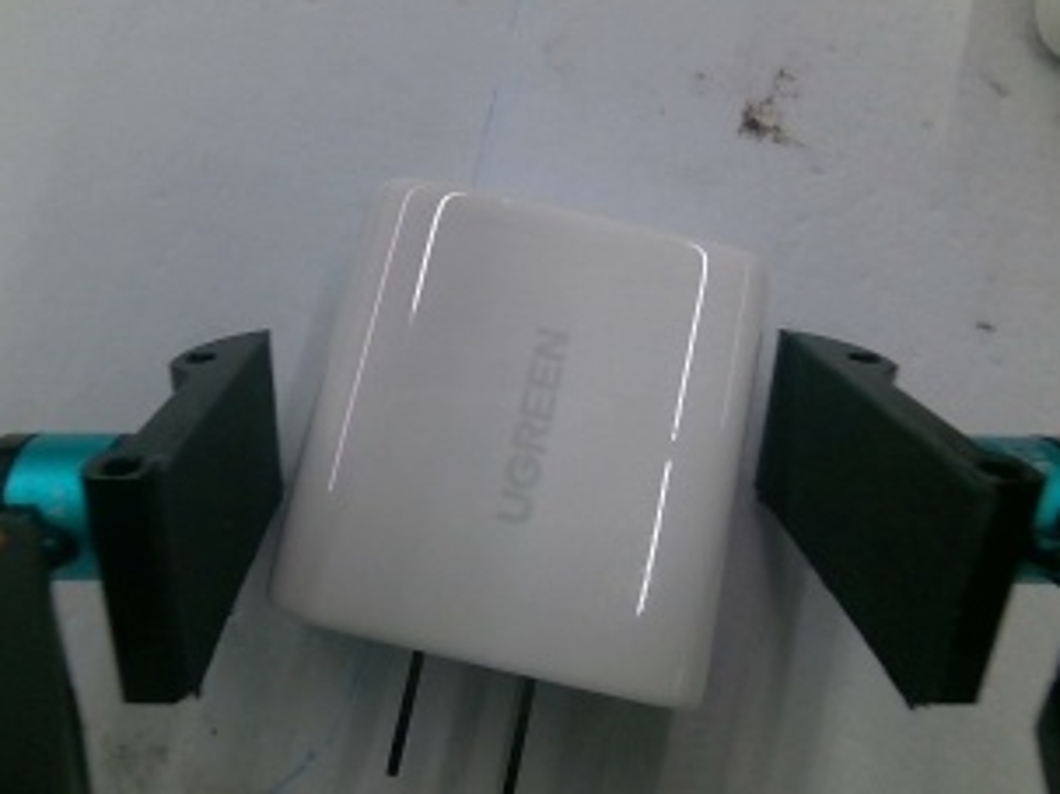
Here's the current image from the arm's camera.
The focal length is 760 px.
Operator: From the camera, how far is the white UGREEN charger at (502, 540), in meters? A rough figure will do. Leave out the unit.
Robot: 0.08
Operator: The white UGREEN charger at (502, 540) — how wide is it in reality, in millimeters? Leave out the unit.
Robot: 44
